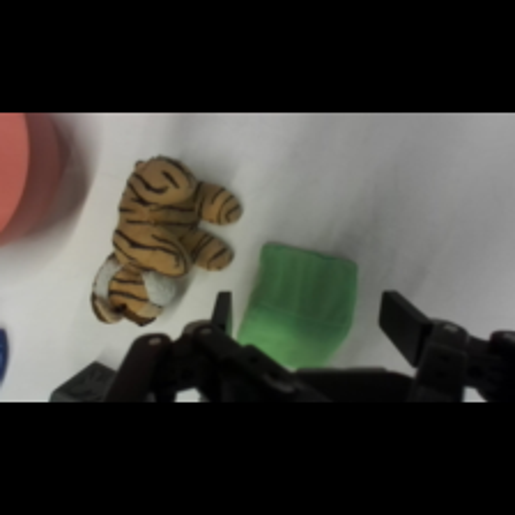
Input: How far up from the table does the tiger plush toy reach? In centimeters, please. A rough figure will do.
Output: about 8 centimeters
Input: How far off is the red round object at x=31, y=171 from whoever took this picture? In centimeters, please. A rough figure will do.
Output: about 19 centimeters
